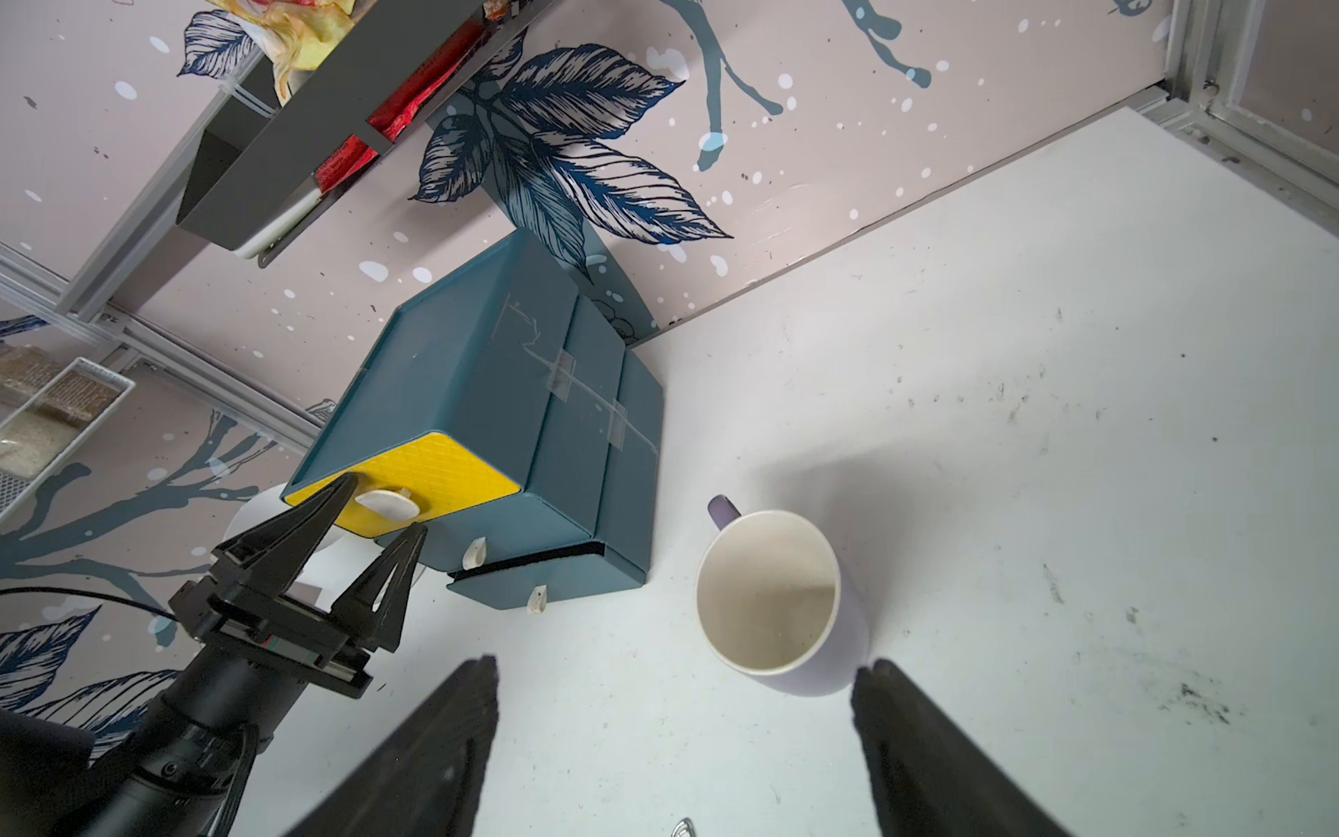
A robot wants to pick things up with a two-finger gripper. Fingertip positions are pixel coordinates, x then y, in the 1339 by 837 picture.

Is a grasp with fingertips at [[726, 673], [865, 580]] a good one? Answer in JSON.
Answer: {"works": true}

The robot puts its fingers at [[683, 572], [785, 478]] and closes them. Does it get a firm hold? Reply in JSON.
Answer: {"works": false, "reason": "slips"}

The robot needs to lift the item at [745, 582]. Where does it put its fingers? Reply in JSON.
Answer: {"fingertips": [[727, 672], [856, 568]]}

